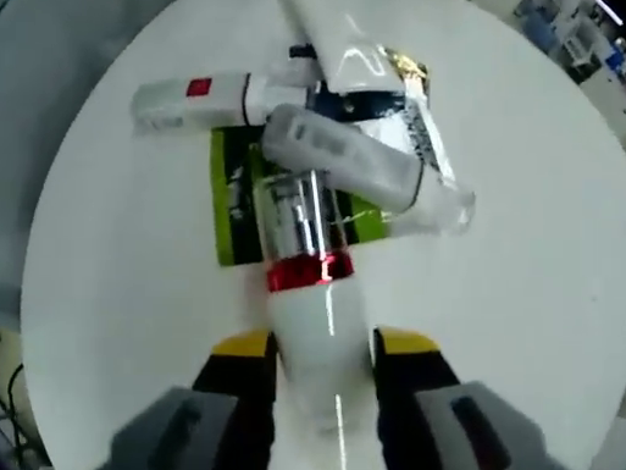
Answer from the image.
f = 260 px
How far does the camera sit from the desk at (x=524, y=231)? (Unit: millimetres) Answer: ~160 millimetres.
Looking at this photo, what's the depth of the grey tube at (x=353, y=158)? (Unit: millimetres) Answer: ~116 millimetres.
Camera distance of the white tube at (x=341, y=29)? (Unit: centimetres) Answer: ~14.8 centimetres.
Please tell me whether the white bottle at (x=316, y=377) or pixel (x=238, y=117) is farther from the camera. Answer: Pixel (x=238, y=117).
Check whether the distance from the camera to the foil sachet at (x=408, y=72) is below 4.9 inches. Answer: No.
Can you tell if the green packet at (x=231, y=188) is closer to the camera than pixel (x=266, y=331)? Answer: No.
